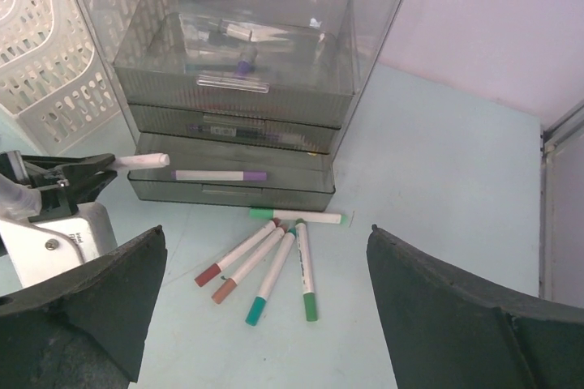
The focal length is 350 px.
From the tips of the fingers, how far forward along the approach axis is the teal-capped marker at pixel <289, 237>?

5.8 inches

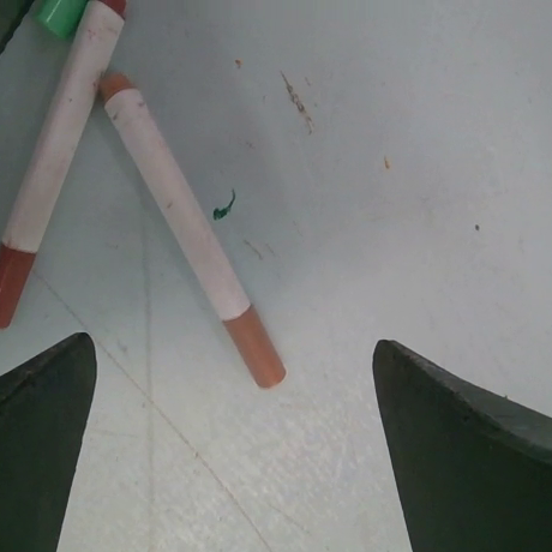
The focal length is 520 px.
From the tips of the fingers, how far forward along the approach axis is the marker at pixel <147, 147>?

2.8 inches

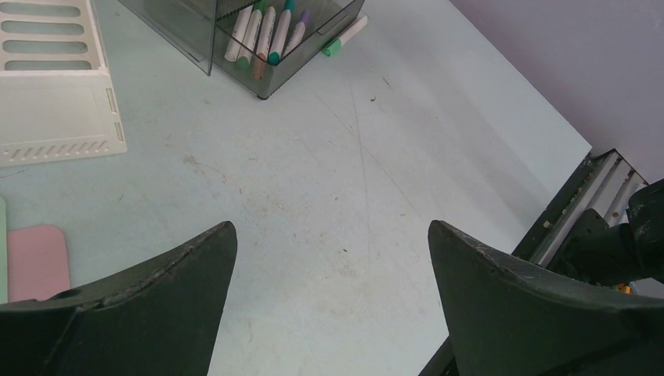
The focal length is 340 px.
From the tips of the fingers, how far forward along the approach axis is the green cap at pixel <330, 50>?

13.1 inches

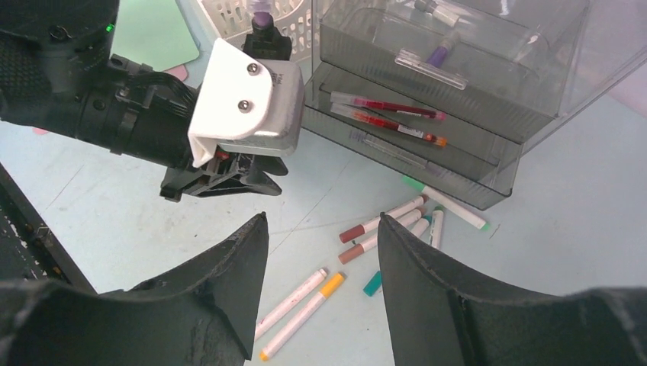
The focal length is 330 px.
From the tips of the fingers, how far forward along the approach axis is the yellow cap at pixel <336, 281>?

2.7 inches

